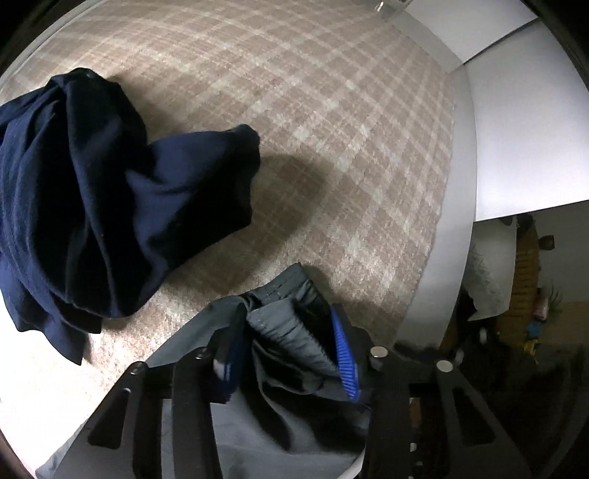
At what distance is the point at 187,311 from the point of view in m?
0.140

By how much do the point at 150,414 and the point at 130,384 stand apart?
0.013 m

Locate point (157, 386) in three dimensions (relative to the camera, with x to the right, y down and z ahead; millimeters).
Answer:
(-49, 50, 60)

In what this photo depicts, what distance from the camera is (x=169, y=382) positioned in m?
0.063

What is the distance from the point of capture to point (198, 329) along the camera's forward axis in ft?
0.357

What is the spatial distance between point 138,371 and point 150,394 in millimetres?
11

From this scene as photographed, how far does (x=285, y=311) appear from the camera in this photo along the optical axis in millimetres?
99

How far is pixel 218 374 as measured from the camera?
0.068 metres

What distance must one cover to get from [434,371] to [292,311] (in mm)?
66

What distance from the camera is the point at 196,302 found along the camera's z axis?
143mm

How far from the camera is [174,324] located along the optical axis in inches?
5.31

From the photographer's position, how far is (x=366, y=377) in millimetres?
65

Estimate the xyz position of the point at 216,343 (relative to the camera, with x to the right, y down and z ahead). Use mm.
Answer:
(-31, 38, 82)
